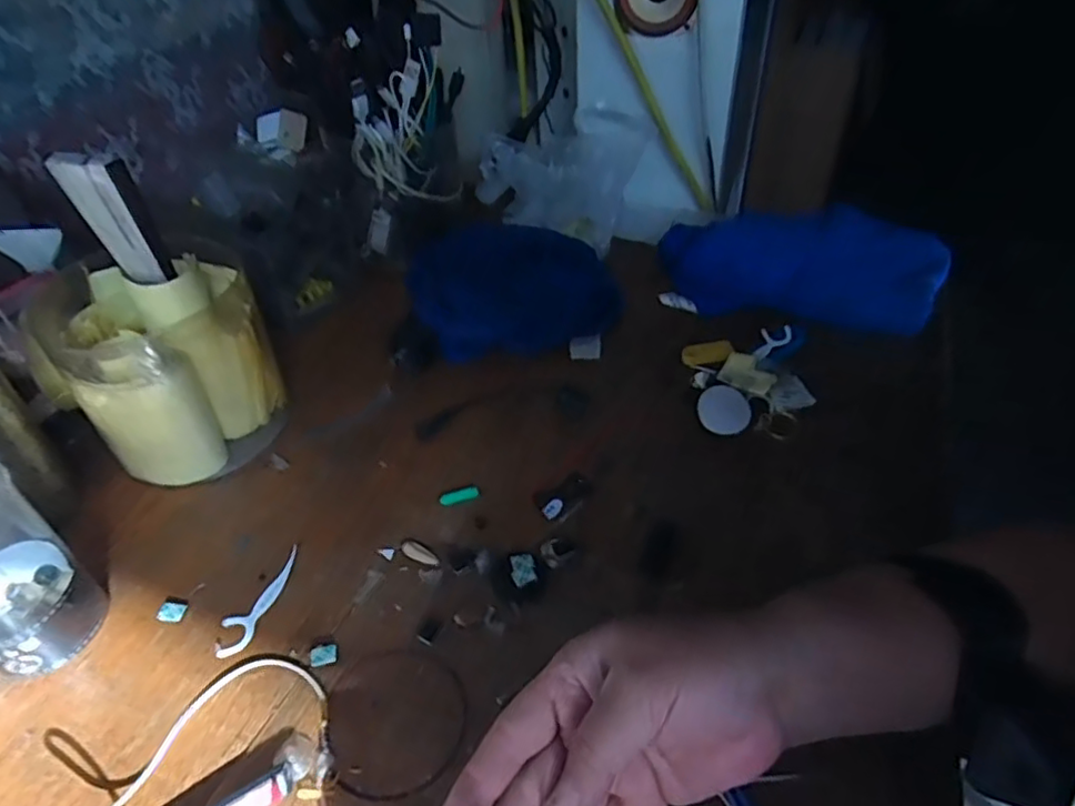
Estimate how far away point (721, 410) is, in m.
0.468
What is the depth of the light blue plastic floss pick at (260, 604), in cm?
39.5
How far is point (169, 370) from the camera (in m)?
0.403
